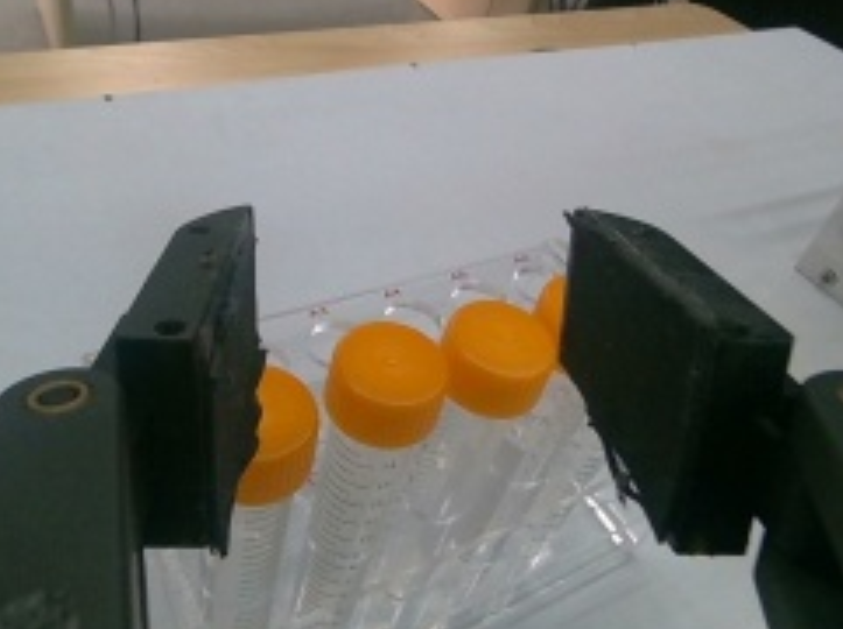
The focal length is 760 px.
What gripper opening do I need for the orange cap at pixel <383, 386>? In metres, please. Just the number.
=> 0.020
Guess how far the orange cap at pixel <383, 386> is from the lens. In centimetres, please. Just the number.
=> 12.8
